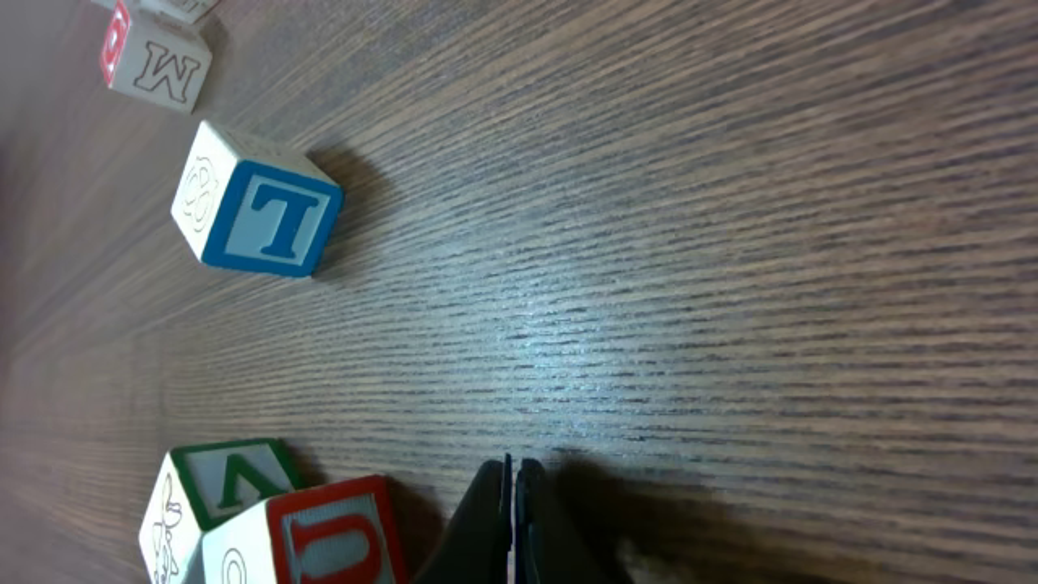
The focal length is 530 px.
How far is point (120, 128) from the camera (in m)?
0.30
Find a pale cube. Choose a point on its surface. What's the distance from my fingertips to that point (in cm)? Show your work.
Where the fingertips would meet: pixel (512, 484), depth ≈ 9.5 cm
Pale cube: pixel (257, 203), depth ≈ 13.2 cm
Ahead = object depth - fingertip depth = 13.2 - 9.5 = 3.7 cm
Right of the fingertips ≈ -6.5 cm
Down from the fingertips ≈ -5.7 cm
Distance = sqrt(ahead^2 + right^2 + down^2) = sqrt(3.7^2 + (-6.5)^2 + (-5.7)^2) = 9.4 cm
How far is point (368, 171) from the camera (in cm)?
14.2
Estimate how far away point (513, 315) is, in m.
0.11
